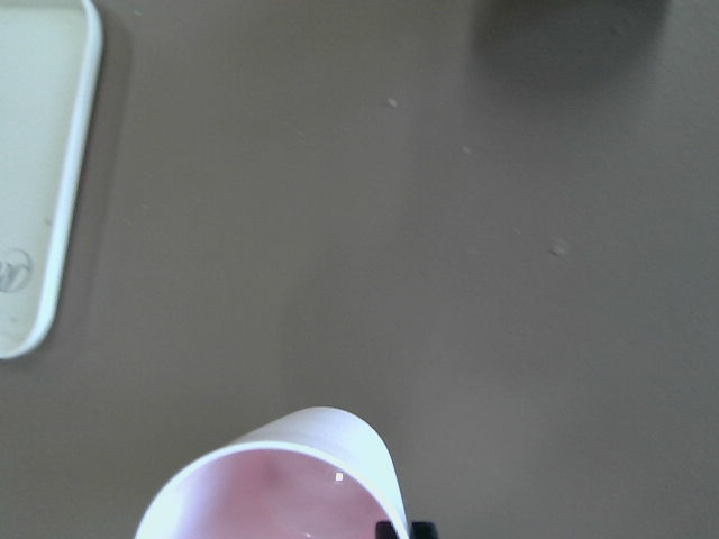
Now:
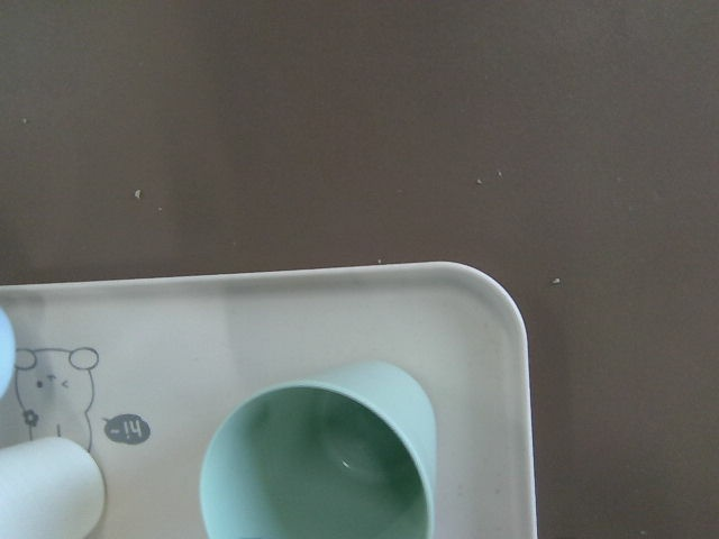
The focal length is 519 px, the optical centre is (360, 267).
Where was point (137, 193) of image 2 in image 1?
out of view
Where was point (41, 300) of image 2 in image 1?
out of view
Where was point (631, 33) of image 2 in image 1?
out of view
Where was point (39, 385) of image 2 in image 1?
out of view
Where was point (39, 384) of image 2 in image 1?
out of view
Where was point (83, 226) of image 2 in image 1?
out of view
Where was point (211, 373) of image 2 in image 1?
out of view
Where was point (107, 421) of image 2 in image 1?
out of view
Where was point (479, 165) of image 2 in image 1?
out of view
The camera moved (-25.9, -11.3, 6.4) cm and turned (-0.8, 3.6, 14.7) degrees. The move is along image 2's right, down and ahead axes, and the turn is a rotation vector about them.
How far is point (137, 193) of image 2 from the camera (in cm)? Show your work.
Match in image 1: out of view, so can't triangulate
Depth ≈ 26.8 cm
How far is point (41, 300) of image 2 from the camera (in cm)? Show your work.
Match in image 1: out of view, so can't triangulate
Depth ≈ 28.5 cm
